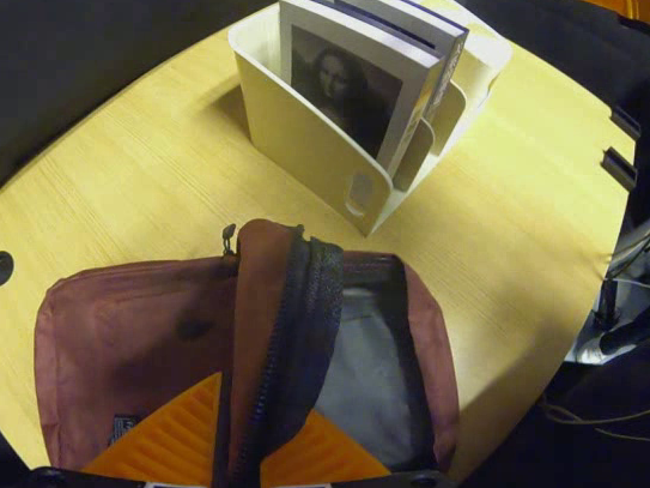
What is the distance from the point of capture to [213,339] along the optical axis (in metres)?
0.33

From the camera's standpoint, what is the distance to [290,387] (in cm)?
11.7

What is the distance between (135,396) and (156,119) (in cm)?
41.9

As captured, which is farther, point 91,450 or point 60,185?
point 60,185

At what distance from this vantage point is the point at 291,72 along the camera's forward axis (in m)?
0.36

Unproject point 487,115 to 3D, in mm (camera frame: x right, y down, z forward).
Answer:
(283, -228, 566)

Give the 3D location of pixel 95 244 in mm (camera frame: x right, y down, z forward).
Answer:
(-274, 2, 402)

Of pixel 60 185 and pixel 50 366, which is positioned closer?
pixel 50 366

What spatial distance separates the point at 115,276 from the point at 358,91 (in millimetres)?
294

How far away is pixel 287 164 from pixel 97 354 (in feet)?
1.05

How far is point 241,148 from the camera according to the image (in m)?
0.48

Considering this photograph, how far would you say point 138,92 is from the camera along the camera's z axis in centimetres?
49.6

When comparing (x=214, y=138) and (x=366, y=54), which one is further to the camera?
(x=214, y=138)

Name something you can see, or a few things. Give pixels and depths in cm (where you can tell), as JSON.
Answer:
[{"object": "zipper", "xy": [281, 331]}, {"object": "reddish-brown schoolbag", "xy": [132, 343], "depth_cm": 30.6}, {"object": "white bookshelf", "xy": [313, 145], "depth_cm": 37.2}, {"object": "pale wooden table", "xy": [132, 175], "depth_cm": 44.4}]

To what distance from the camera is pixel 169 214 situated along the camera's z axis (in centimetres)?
43.0

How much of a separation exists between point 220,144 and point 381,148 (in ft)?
0.75

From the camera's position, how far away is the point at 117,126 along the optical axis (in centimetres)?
46.9

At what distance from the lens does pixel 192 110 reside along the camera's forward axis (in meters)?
0.49
